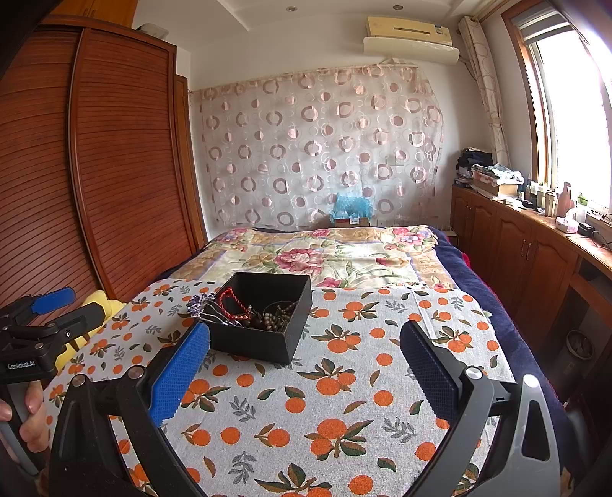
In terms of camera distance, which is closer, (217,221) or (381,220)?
(381,220)

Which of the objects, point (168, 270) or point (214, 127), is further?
point (214, 127)

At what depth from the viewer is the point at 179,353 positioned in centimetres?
7.9

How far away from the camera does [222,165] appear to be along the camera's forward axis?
207.5 cm

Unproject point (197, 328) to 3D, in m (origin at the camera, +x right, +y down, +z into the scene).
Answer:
(-0.049, 0.033, 0.097)

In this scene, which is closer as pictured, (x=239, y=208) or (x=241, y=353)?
(x=241, y=353)

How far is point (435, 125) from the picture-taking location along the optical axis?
5.300 ft

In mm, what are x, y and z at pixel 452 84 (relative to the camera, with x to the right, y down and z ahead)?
(1361, -1599, 1400)

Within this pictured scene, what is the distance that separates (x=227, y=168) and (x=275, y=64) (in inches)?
44.65

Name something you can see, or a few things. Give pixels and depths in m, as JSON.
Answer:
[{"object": "box", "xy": [264, 317], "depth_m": 0.315}]

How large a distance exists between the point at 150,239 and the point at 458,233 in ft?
7.582

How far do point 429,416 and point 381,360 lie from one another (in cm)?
9.7

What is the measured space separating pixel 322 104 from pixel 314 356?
81.23 inches

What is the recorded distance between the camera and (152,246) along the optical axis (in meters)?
1.031

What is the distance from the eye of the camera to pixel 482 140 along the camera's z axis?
1.543m

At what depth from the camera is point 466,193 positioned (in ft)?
5.138

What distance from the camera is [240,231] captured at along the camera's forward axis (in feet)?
5.045

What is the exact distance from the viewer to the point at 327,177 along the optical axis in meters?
2.026
